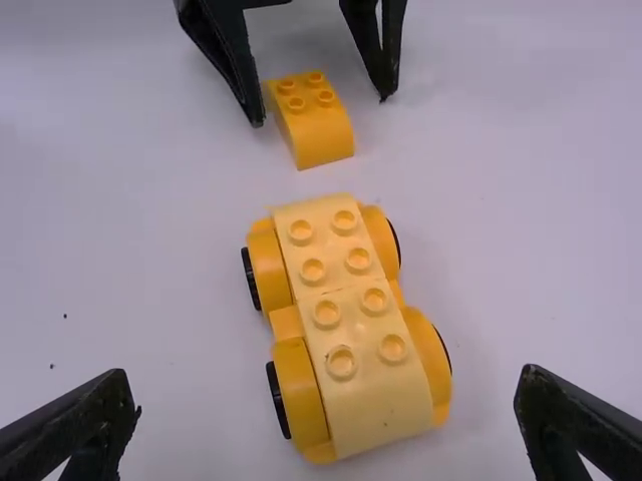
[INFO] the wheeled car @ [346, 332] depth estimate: 0.123 metres
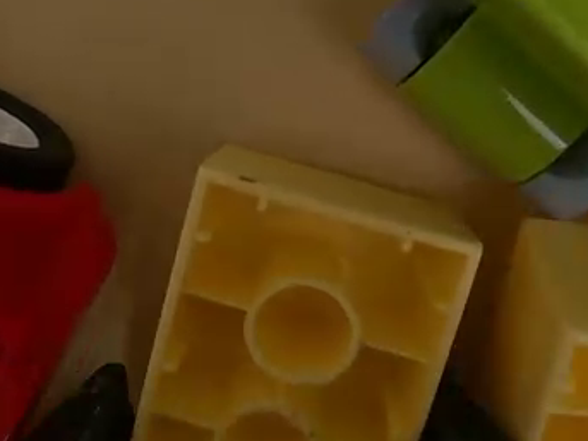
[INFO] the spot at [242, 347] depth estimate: 0.082 metres
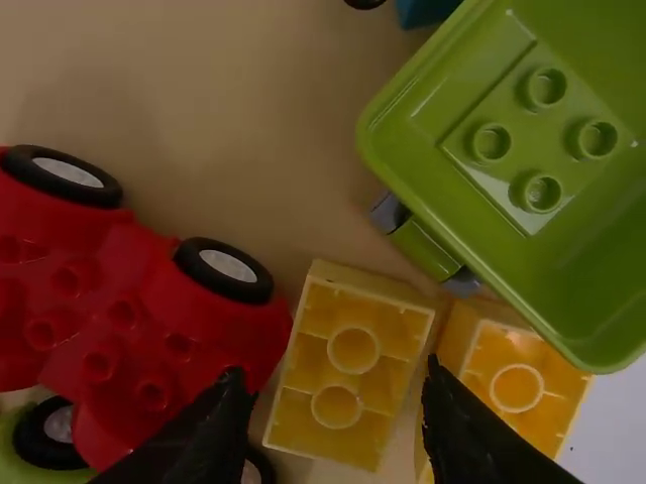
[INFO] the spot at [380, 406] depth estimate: 0.098 metres
